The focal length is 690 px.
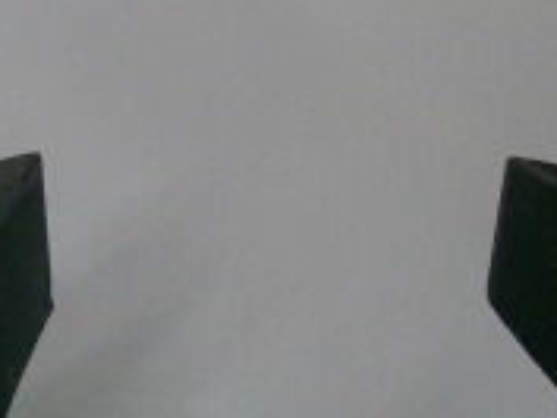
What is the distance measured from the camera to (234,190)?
0.625 ft

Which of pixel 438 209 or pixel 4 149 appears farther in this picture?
pixel 438 209

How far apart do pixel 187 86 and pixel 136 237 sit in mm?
57

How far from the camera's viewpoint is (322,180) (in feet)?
0.680

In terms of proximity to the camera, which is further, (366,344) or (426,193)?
(426,193)

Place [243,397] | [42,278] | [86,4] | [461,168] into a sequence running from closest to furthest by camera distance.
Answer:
[42,278], [243,397], [86,4], [461,168]

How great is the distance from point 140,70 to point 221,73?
2.7 centimetres

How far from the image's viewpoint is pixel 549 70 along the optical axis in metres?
0.300

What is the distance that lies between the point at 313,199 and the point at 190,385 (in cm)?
7.0

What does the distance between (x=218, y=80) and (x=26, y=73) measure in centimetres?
5.9

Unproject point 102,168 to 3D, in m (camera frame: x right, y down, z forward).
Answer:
(-0.047, -0.011, 0.175)

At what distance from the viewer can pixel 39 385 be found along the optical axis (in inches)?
5.49

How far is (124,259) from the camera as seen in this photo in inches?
6.46

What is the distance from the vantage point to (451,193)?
0.230 metres

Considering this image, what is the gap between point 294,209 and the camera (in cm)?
19.7

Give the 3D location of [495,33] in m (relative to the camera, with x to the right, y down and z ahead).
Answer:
(0.090, -0.075, 0.298)

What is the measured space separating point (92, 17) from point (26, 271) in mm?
135

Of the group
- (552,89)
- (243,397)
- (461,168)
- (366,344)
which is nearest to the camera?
(243,397)

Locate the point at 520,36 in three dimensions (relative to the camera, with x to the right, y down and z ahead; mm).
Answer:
(103, -75, 305)

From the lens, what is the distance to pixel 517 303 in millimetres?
105

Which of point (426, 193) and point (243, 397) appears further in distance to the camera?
point (426, 193)

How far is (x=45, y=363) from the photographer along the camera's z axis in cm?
14.2

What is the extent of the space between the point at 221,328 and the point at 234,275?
0.016 meters
